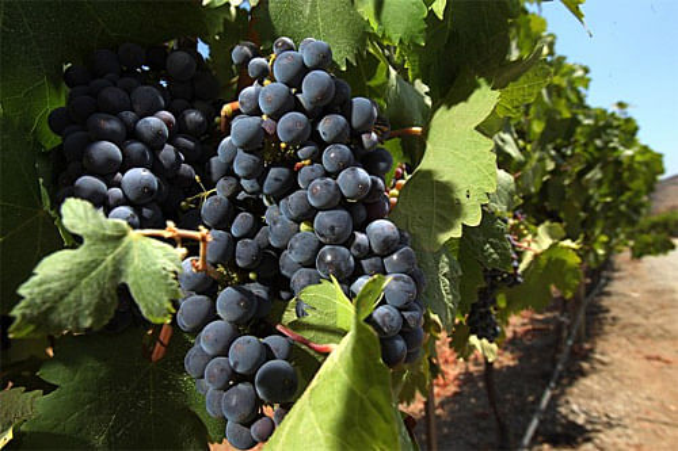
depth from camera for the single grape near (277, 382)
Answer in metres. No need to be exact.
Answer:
0.27 metres
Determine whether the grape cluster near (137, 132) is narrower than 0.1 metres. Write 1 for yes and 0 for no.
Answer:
1
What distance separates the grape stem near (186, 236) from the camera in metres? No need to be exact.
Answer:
0.26 metres
